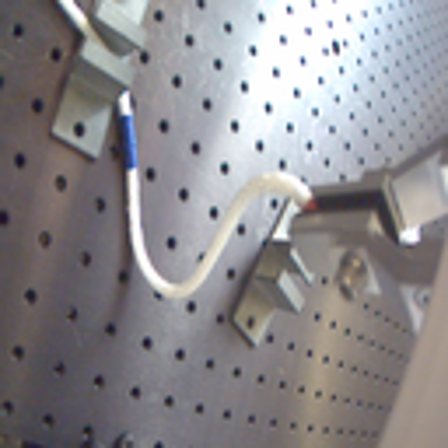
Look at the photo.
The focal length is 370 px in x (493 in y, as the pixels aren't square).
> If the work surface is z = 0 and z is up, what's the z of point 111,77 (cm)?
It's 2.4 cm up.
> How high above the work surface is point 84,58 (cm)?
It's 2.6 cm up.
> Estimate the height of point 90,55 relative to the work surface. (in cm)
Its height is 2.7 cm.
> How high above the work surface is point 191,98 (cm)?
Its height is 0.0 cm.
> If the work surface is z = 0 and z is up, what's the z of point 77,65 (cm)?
It's 1.7 cm up.
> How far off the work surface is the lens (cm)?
It's 20.3 cm up.
